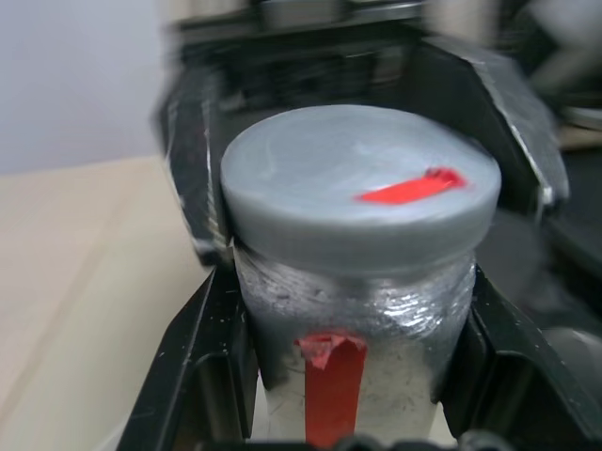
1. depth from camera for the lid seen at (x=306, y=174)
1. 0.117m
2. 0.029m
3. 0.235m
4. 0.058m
4
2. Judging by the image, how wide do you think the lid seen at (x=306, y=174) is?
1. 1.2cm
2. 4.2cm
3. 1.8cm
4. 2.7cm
2
